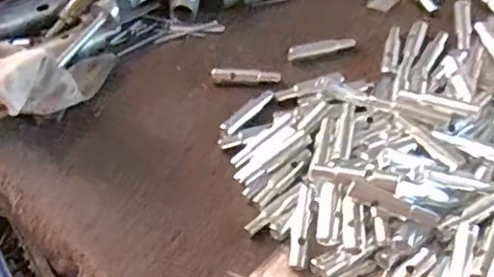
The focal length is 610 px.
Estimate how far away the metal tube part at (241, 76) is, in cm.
46.1
